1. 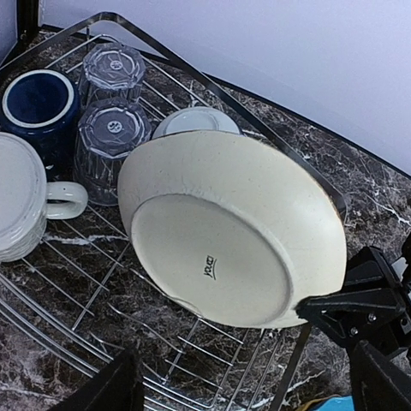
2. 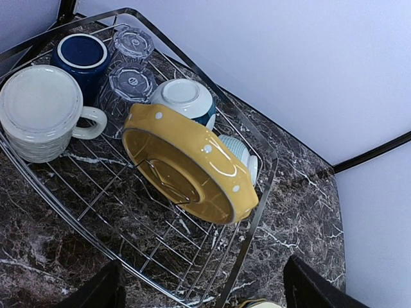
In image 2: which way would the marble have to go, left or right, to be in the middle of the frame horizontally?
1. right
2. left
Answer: 1. right
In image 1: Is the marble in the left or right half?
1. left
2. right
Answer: 1. left
